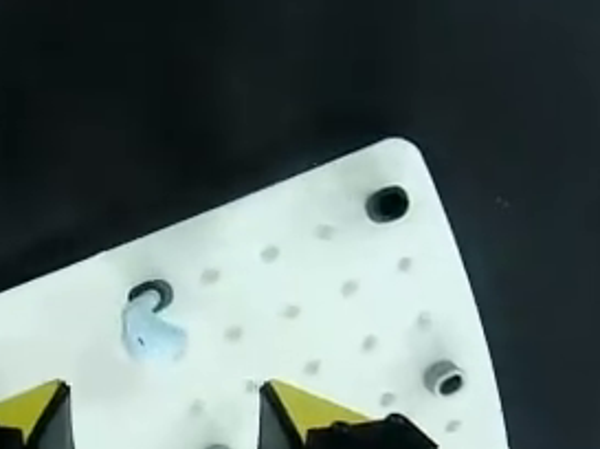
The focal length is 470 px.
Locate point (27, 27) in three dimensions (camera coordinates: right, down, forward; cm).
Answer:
(-11.0, -8.5, 15.8)

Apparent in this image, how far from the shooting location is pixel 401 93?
163mm

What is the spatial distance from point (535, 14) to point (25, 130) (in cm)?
21.9

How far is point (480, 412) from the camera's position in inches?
5.87

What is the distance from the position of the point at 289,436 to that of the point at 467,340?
3.34 inches

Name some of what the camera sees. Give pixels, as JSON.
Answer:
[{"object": "pale blue earbud", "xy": [152, 340]}]

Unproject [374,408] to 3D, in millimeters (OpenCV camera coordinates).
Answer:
(27, 60, 147)

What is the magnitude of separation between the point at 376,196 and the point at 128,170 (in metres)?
0.086

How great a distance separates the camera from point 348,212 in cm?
15.2

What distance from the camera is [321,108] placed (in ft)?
0.529

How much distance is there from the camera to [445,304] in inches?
5.97

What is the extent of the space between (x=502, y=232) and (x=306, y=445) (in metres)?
0.112

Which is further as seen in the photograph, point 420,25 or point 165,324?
point 420,25

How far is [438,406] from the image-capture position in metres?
0.148

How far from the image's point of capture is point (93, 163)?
0.156m

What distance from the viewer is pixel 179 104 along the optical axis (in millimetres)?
159
